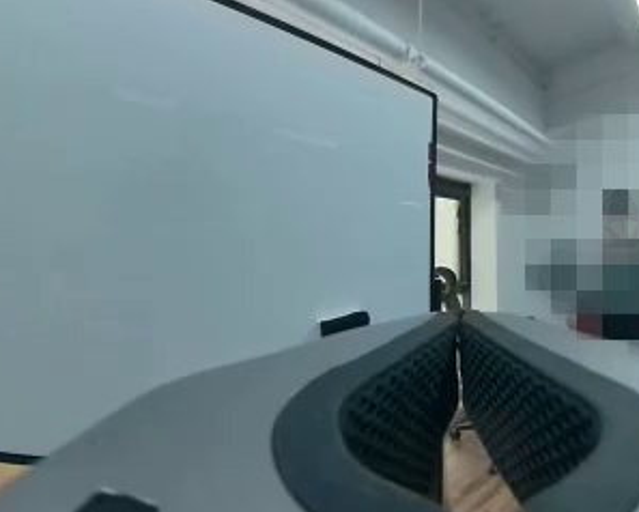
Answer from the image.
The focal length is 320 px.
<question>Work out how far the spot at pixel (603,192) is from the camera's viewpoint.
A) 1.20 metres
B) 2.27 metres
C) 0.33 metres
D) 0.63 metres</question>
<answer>B</answer>
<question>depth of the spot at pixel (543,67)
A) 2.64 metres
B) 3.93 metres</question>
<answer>A</answer>
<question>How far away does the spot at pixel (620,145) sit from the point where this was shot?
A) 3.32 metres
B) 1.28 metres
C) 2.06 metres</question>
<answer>C</answer>
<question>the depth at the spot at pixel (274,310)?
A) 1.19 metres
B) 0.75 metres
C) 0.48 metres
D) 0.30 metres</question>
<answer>B</answer>
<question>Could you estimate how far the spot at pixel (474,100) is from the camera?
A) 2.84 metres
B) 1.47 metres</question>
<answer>B</answer>
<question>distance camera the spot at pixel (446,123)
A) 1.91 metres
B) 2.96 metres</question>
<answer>A</answer>
